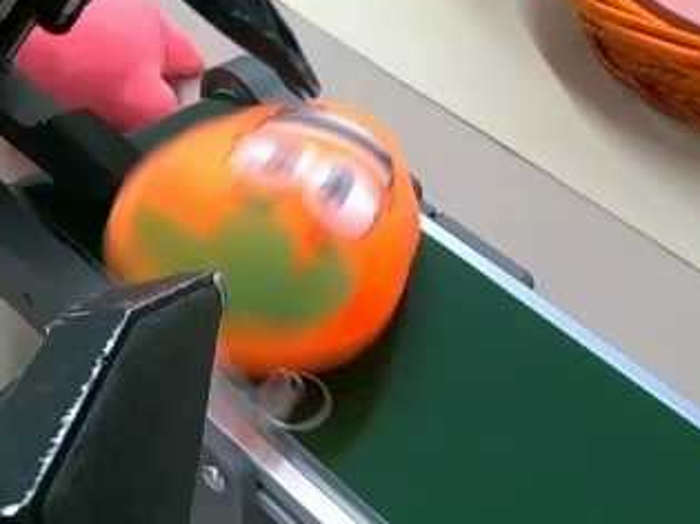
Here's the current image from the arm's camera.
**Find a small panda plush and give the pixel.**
Not in view.

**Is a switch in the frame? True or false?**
False.

**If I'm looking through this camera, how far away is point x=561, y=422 in inches?**
8.5

